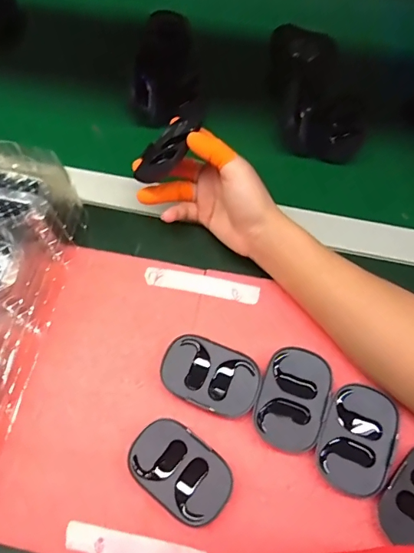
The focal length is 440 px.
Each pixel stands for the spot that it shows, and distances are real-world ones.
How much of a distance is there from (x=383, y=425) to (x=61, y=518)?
0.914 ft

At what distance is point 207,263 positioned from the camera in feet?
1.58

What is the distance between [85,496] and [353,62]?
0.74m

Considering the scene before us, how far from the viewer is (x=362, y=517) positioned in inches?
13.77

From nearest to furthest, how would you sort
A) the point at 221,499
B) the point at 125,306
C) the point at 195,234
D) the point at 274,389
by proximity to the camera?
the point at 221,499 → the point at 274,389 → the point at 125,306 → the point at 195,234

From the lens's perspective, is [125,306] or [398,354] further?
[125,306]

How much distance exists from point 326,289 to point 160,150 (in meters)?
0.21

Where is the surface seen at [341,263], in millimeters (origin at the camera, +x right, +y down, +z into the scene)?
(120, -11, 392)

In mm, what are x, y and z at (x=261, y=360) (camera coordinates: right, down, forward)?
(51, 79, 411)

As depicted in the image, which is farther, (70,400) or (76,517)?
(70,400)

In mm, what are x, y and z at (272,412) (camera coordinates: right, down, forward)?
(57, 118, 376)

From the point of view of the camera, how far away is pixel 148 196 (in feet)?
1.41

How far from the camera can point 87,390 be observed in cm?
39.3

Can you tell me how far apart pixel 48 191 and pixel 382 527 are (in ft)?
1.33

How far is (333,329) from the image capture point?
15.41 inches

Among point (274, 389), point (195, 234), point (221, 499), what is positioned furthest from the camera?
point (195, 234)

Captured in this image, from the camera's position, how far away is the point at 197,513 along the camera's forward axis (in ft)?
1.13

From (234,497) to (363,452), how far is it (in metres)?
0.11

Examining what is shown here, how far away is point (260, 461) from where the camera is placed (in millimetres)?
373

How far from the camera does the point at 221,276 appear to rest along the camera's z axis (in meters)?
0.45

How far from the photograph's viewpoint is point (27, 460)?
0.37 m

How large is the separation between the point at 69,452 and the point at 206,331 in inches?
6.38

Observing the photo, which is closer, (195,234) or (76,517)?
(76,517)
